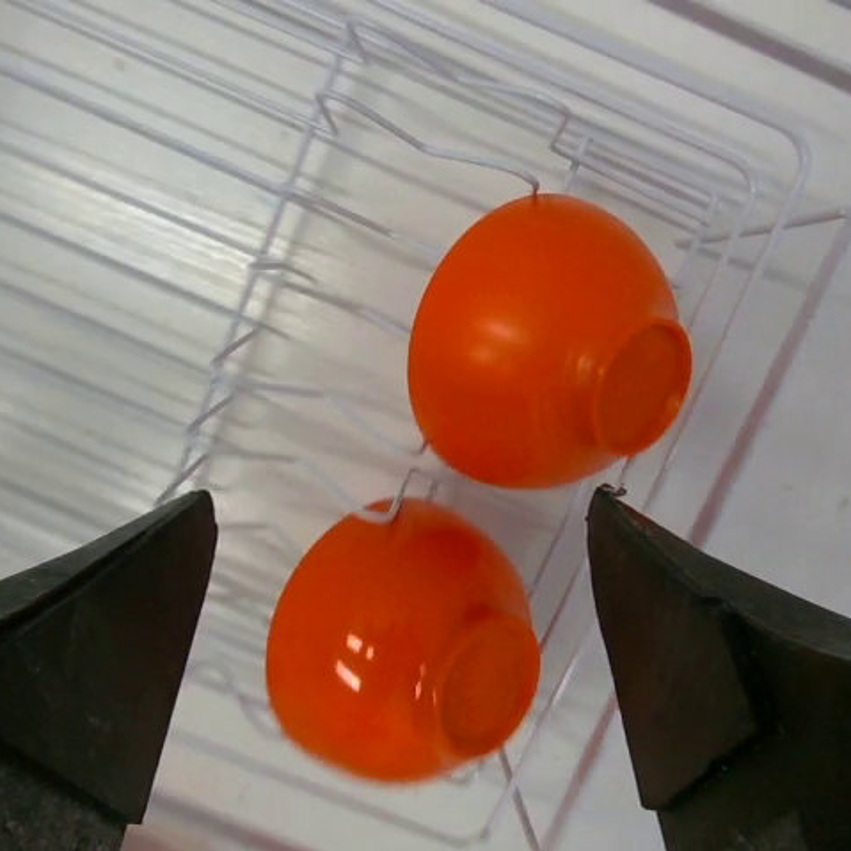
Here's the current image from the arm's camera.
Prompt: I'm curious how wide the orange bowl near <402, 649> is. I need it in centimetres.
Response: That'd be about 9.6 centimetres.

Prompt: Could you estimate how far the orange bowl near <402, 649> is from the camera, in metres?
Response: 0.232 metres, roughly.

